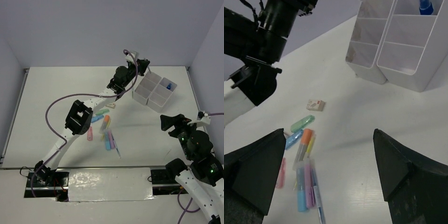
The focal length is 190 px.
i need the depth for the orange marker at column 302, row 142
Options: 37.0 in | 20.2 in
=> 20.2 in
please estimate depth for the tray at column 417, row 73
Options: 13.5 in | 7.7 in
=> 13.5 in
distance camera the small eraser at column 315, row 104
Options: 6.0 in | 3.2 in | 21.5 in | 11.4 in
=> 21.5 in
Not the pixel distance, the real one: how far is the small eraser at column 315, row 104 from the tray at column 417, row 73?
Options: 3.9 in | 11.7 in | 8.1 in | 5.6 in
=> 11.7 in
